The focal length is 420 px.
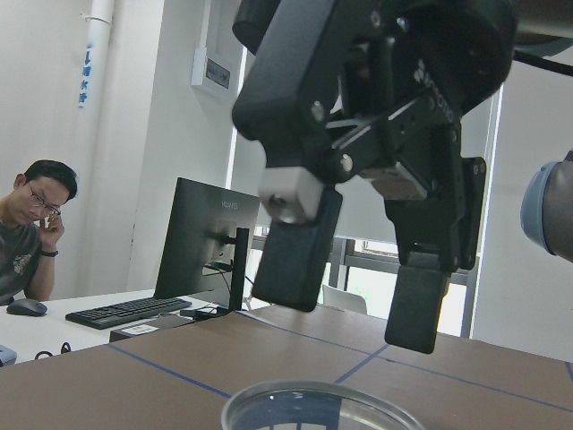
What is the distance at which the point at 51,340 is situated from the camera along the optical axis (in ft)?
3.35

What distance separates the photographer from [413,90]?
0.19m

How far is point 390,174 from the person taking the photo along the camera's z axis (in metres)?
0.20

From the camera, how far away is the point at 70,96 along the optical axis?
248.1 cm

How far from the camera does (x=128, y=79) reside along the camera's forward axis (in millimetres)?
2422

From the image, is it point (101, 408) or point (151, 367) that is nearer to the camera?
point (101, 408)

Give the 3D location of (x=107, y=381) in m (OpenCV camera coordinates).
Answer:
(-0.271, 0.249, 0.629)

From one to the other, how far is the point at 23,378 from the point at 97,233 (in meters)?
1.99

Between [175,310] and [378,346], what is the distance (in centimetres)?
76.7

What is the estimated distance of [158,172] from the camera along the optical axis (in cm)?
245.0

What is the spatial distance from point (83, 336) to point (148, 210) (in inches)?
55.04

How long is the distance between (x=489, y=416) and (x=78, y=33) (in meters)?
2.80

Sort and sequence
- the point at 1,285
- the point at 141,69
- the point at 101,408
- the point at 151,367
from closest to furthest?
the point at 101,408 → the point at 151,367 → the point at 1,285 → the point at 141,69

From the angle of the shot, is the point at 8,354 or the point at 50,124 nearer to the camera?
the point at 8,354

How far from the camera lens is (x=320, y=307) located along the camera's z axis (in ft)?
4.44

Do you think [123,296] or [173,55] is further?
[173,55]

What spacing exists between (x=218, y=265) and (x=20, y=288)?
89.6cm

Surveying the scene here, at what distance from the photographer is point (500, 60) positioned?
191 mm

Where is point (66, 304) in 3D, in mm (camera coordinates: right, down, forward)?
(-724, 288, 1366)

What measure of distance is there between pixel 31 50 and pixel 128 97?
552 mm

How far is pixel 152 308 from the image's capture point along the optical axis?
1388 mm

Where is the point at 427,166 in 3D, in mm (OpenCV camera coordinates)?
(73, -26, 216)

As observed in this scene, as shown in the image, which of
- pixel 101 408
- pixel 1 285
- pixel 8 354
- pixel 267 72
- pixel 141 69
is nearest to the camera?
pixel 267 72
